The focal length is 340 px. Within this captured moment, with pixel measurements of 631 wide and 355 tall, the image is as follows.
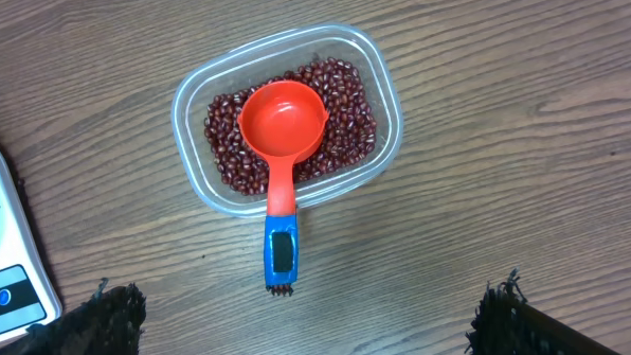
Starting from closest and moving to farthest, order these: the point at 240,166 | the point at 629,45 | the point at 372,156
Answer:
the point at 372,156 → the point at 240,166 → the point at 629,45

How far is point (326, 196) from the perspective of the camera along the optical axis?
0.250 m

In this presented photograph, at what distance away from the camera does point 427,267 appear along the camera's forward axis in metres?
0.316

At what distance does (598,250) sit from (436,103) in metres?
0.200

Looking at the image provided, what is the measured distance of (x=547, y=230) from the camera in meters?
0.313

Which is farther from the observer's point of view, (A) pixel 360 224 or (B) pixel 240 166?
(A) pixel 360 224

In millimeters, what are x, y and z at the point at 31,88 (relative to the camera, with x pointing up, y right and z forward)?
(84, -270, 322)

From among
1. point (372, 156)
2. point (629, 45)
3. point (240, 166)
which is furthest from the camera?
point (629, 45)

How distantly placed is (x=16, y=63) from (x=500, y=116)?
1.491ft

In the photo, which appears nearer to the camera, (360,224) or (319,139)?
(319,139)

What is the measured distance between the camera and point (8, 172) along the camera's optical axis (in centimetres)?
31.1

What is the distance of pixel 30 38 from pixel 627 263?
1.943 ft

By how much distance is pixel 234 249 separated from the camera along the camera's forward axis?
320mm

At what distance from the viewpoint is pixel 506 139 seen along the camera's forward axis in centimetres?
31.3

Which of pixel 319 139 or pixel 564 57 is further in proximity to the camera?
pixel 564 57

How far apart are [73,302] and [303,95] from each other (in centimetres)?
29.3

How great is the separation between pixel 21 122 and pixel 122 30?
0.428 ft

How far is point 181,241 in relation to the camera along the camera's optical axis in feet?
1.052

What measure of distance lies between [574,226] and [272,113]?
290 mm

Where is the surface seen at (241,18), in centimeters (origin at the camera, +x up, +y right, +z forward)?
(14.7, -6.8, 31.6)

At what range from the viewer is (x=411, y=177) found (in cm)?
31.5

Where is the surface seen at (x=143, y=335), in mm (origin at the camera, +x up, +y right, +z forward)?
(-150, -164, 323)

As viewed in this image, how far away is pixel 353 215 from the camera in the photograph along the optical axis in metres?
0.317
